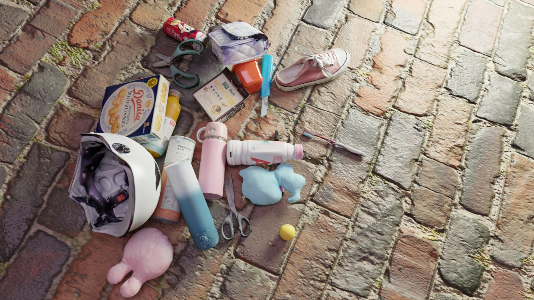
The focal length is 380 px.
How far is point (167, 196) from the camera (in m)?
0.934
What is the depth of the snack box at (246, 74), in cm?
107.9
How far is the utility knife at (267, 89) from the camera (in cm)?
111.3
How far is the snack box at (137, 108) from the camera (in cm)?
99.6
